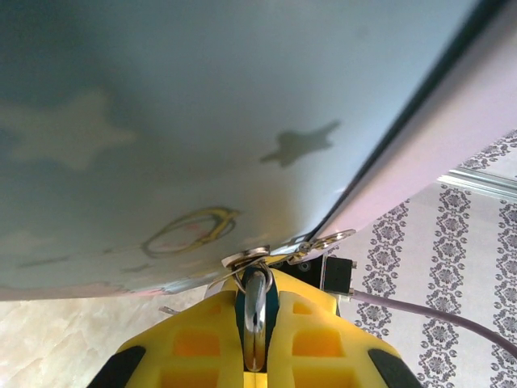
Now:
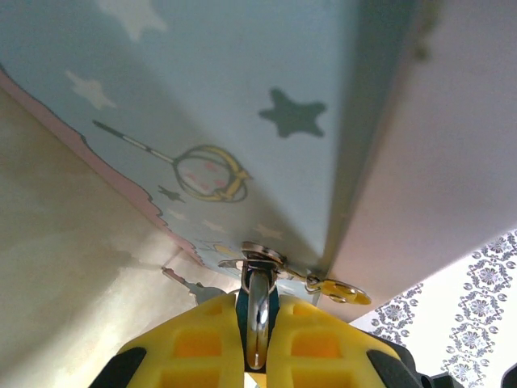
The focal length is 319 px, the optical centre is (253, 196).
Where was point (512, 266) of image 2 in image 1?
[386, 333]
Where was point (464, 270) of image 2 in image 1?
hidden
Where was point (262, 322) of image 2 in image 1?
moved
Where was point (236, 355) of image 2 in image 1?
on the gripper
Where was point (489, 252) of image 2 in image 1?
[368, 320]
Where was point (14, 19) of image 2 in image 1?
out of view
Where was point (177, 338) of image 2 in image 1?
on the gripper
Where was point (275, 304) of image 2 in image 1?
on the gripper
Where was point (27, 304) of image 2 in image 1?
out of view
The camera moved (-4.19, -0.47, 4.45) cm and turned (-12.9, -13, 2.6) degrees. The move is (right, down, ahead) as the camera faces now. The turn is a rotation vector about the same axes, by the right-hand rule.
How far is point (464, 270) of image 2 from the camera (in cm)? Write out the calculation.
In image 1: hidden, so can't triangulate
Depth ≈ 58.4 cm
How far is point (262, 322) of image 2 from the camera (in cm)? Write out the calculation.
In image 1: it moved, so can't triangulate
Depth ≈ 7.1 cm
